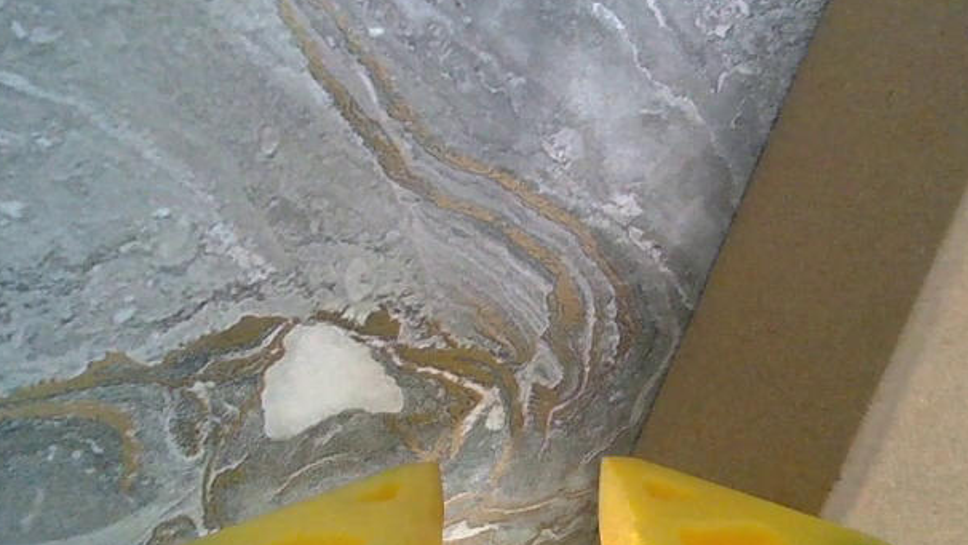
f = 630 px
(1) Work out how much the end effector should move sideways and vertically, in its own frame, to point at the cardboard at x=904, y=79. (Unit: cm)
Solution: Move the gripper 5.6 centimeters right and 5.6 centimeters up.
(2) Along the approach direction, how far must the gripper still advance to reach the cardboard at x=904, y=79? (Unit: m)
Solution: 0.025 meters along the approach axis.
